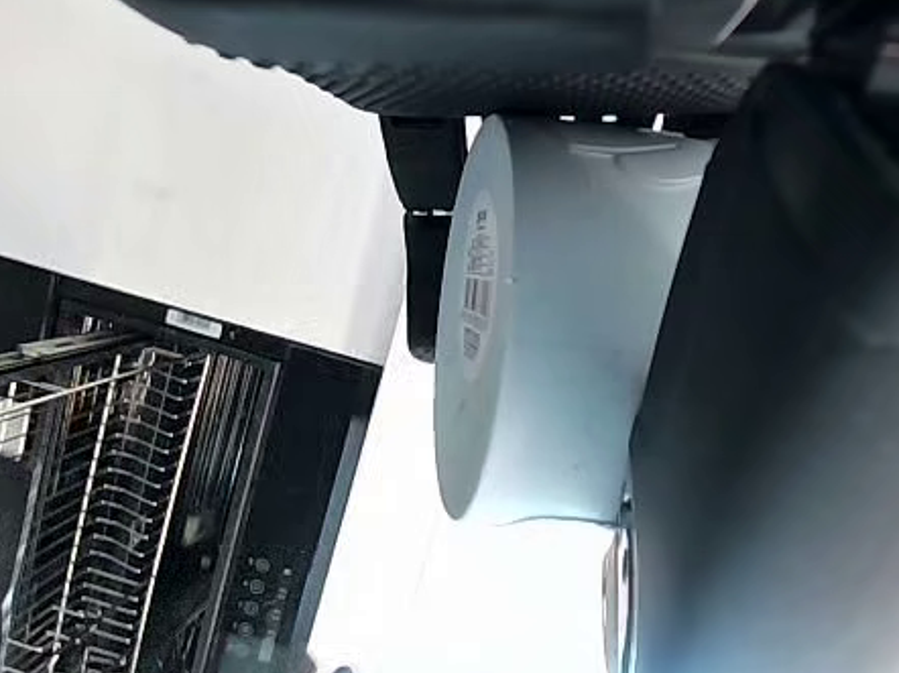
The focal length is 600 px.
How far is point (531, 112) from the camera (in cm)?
9.2
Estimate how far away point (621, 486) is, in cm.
7.8
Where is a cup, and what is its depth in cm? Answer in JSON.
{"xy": [546, 332], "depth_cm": 7.4}
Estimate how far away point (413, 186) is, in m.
0.136
